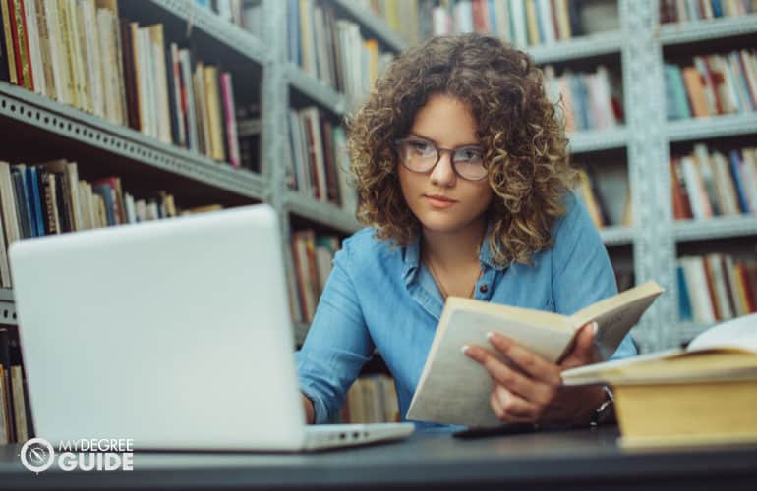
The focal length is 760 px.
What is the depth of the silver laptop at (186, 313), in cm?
65.2
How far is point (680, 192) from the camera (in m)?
2.68
